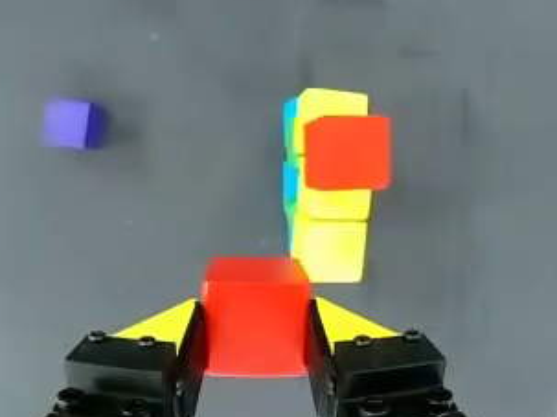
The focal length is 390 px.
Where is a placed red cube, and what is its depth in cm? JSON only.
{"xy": [348, 151], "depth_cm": 15.1}
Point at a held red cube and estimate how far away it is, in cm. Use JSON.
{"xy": [254, 296], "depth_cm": 10.1}
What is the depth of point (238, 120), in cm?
26.3
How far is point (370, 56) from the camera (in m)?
0.27
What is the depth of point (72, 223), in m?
0.25
